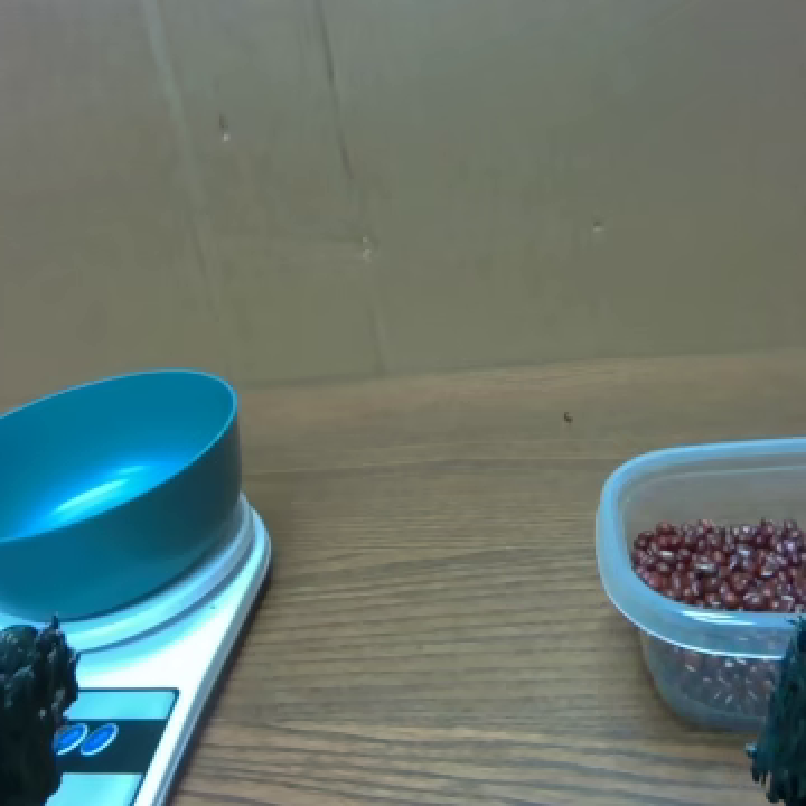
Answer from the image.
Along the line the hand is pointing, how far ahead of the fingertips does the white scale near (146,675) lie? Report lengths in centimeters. about 17.4 centimeters
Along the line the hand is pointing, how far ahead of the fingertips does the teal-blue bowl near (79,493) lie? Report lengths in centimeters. about 29.7 centimeters
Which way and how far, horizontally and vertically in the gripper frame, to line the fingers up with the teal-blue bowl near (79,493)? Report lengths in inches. left: 8.3 inches, then down: 6.3 inches
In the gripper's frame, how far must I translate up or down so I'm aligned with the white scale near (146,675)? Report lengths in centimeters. down: 17.8 centimeters
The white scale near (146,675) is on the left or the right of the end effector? left
